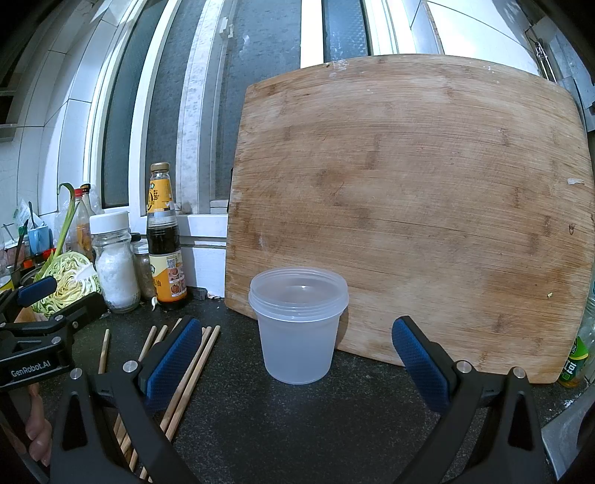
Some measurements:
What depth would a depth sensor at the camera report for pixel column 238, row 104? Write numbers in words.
forty centimetres

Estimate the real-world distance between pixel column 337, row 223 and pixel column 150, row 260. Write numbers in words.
thirty centimetres

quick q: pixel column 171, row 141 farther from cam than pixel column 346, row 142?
yes

